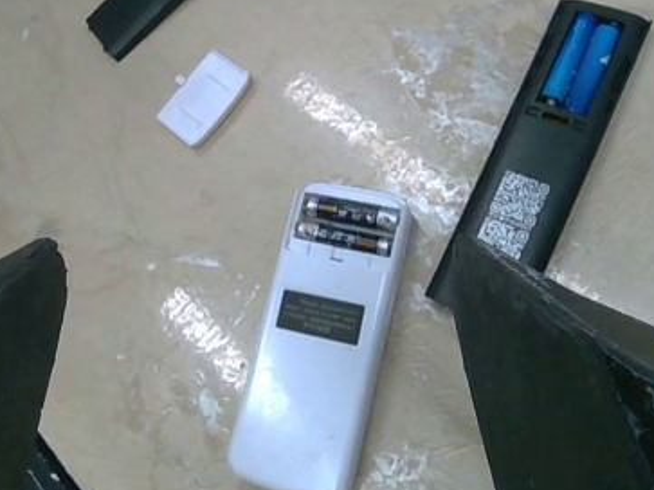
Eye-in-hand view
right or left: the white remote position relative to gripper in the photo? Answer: right
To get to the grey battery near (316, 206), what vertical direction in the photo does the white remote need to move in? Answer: up
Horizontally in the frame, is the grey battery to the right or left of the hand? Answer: right
